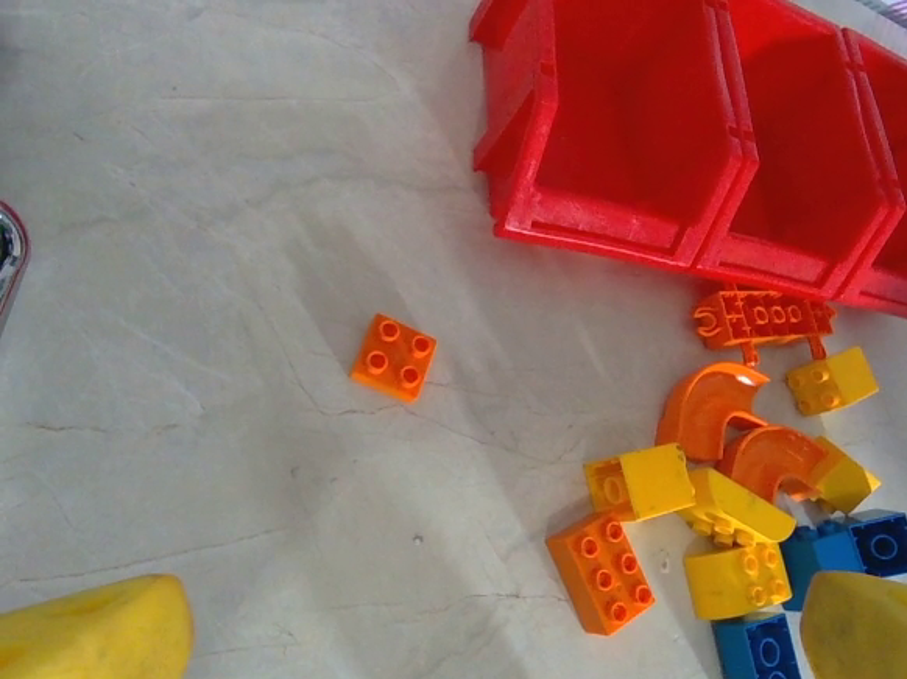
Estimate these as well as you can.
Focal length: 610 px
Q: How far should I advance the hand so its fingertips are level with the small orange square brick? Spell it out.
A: one hundred eighty-three millimetres
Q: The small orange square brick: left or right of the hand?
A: left
